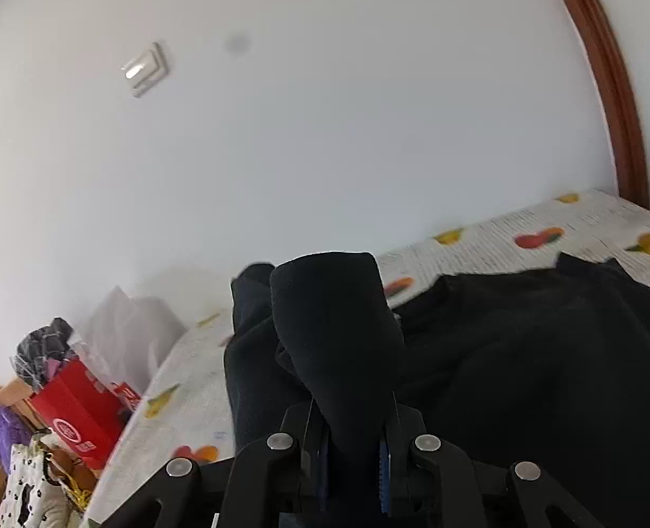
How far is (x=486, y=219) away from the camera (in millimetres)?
545

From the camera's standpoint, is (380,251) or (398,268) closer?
(398,268)

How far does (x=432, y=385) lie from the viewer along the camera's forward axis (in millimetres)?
234

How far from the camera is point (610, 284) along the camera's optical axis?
22.9 cm

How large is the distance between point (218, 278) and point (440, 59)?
59.1 centimetres

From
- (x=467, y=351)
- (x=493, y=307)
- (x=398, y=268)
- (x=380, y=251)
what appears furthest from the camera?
(x=380, y=251)

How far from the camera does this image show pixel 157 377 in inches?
20.61

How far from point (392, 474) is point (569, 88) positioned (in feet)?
2.268

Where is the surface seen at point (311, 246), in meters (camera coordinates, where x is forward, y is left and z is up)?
(0.608, 0.025, 0.033)

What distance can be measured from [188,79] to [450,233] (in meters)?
0.568

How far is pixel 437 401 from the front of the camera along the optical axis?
215 millimetres

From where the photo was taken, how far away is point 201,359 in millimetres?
511

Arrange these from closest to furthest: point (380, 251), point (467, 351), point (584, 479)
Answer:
point (584, 479)
point (467, 351)
point (380, 251)

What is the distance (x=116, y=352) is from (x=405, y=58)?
79.7 cm

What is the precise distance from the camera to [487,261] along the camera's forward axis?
0.422 meters

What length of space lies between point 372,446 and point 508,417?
6.26 inches

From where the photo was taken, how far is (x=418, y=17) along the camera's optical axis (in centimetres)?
43.6

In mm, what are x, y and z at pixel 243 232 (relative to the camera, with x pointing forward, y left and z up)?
(612, 156, 61)

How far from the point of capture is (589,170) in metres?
0.472

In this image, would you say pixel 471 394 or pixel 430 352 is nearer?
pixel 471 394

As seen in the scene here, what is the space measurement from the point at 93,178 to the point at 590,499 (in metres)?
0.902

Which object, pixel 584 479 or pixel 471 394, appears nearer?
pixel 584 479

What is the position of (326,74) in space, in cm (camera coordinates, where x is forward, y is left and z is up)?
(49.4, 0.4, 32.5)
